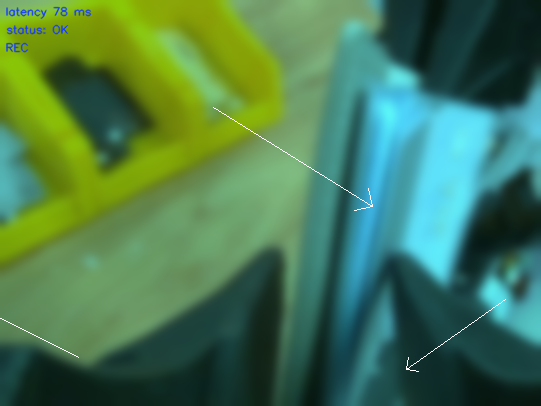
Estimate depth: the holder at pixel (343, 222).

12.5 centimetres

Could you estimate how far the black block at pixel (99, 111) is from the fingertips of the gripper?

43.4 centimetres

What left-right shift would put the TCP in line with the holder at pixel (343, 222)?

right: 0.2 centimetres

